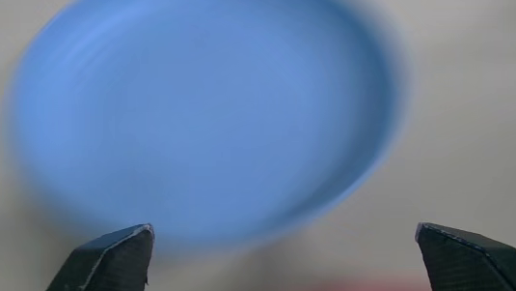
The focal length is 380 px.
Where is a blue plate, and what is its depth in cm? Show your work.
Location: (203, 105)
Endpoints: (12, 109), (399, 109)
Apparent size = 399 - 12 = 387 px
Actual size ~ 18.9 cm
Distance = focal length * actual size / apparent size = 380 * 18.9 / 387 = 18.6 cm
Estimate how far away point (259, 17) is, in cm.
22.8
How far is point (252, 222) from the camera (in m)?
0.158
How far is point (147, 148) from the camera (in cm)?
18.9
